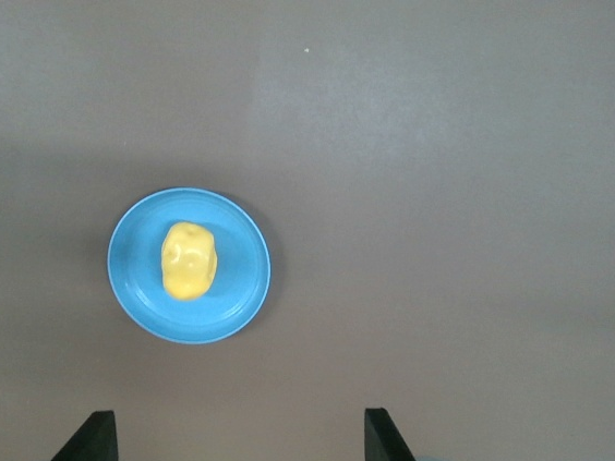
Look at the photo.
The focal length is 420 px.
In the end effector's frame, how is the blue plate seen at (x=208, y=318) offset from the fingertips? Left by 6.3cm, then down by 5.6cm, then forward by 37.9cm
